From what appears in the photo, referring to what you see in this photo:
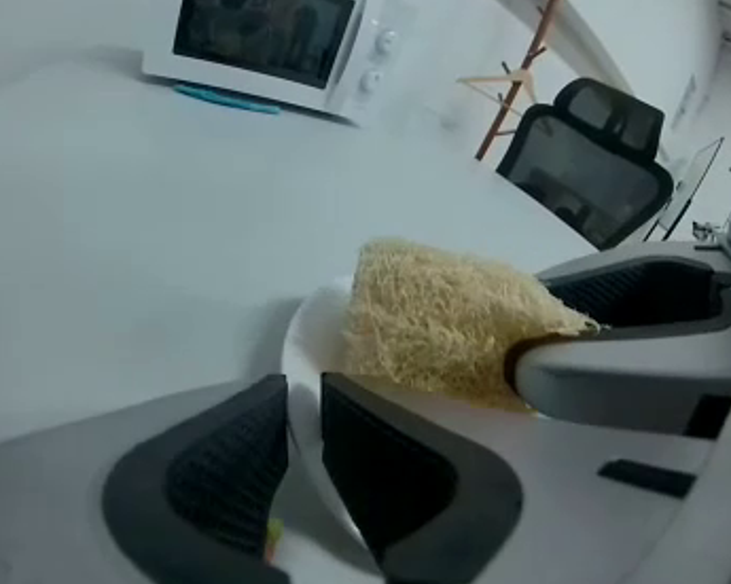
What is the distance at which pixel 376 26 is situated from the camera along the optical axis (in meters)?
0.424

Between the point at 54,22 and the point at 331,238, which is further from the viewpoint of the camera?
the point at 54,22

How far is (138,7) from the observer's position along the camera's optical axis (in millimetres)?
476

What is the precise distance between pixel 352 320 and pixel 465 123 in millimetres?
1452

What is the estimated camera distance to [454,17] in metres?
0.912

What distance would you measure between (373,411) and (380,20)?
0.585 m

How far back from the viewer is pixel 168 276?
15.2cm

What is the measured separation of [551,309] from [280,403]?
96 millimetres

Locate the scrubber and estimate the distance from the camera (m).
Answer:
(441, 316), 0.114 m

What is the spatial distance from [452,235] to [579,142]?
85.9cm

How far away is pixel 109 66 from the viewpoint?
0.350 meters

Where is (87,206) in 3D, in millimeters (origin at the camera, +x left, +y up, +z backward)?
(176, 48, -151)

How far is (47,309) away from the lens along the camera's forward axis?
0.103m

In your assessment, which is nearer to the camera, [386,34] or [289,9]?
[289,9]

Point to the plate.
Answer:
(306, 362)

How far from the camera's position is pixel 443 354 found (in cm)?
11.3

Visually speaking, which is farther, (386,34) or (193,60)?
(386,34)

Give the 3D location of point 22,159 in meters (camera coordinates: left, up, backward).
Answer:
(0.254, 0.087, -0.141)

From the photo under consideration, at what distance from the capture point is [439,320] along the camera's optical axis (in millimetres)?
114
